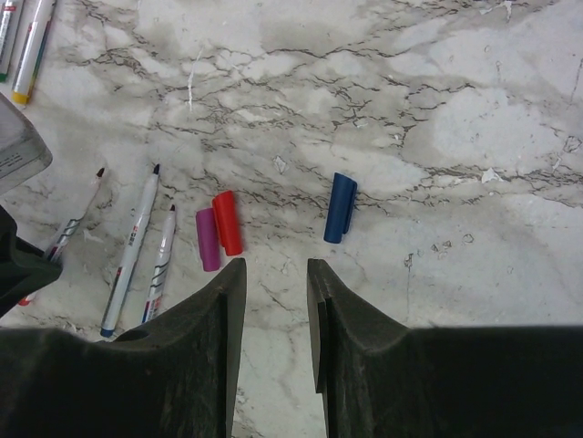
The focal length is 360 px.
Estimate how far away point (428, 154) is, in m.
0.207
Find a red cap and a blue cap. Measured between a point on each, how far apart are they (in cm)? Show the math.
Red cap: at (229, 224), depth ≈ 23.1 cm
Blue cap: at (342, 208), depth ≈ 21.3 cm
Gap across the image ≈ 7.1 cm
Depth gap = 23.1 - 21.3 = 1.8 cm
Straight-line distance = √(gap across the image² + depth gap²) = √(7.1² + 1.8²) = 7.3 cm
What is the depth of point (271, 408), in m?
0.248
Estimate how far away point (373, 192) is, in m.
0.217
